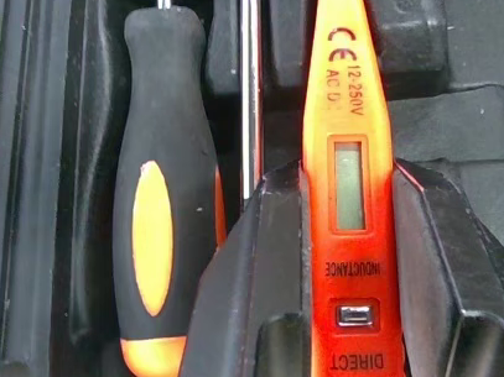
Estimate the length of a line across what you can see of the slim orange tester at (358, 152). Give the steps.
Real size: about 1.7 cm
Edge pixels: (303, 154), (391, 151)
Size in the image = sqrt((391 - 303)^2 + (154 - 151)^2) = 88 px
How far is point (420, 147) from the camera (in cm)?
11.9
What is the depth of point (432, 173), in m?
0.09
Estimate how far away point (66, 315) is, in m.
0.10
